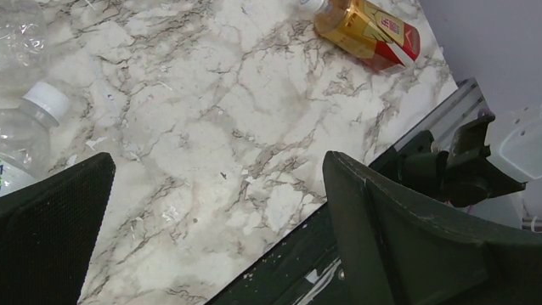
What direction should the gripper shift laterally to get farther from the bottle located at 365,31?
Answer: left
Is it true that advancing the gripper 0.6 meters would make its fingertips overshoot the bottle located at 365,31?
Answer: Yes.
